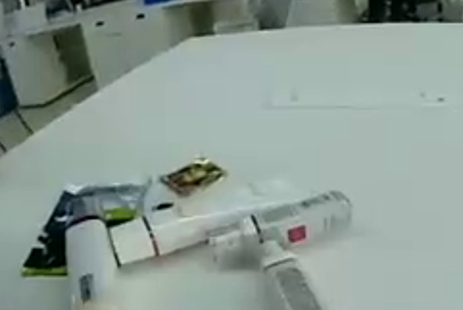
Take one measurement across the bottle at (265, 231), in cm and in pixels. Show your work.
Real span ≈ 12.2 cm
Opposite edges: (211, 250), (350, 204)
Apparent span = √((350 − 211)² + (250 − 204)²) = 146 px
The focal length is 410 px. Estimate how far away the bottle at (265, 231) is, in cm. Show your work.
Depth = focal length × real span / apparent span = 410 × 12.2 / 146 = 34.3 cm
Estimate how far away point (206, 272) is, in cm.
32.7
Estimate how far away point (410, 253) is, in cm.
30.6
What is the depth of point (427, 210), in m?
0.347
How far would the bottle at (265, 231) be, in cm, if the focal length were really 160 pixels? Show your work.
Depth = focal length × real span / apparent span = 160 × 12.2 / 146 = 13.4 cm
